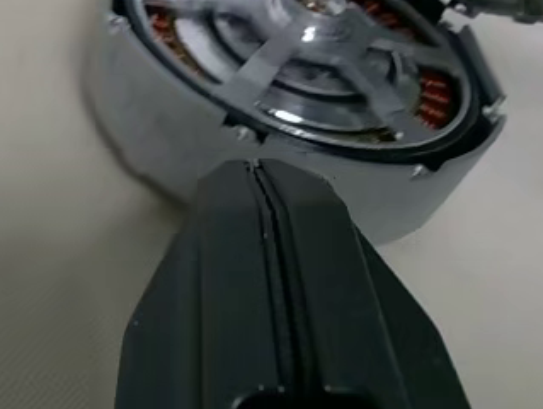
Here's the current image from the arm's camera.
distance camera to the motor housing at pixel (162,126): 4.8 inches
distance camera to the spoked rotor at pixel (308,40): 5.5 inches
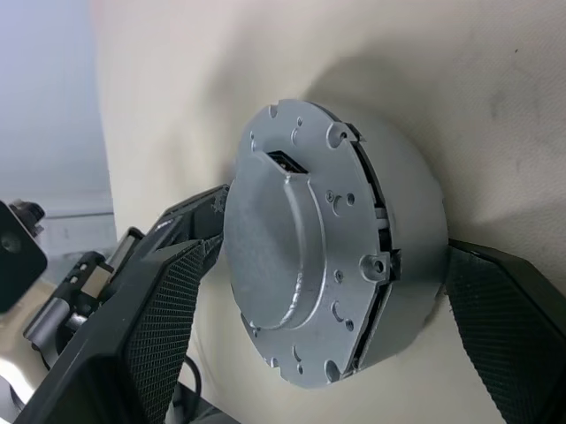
distance camera to the drum-shaped motor housing at pixel (410,212): 3.2 inches
distance camera to the surface at (90,258): 5.9 inches
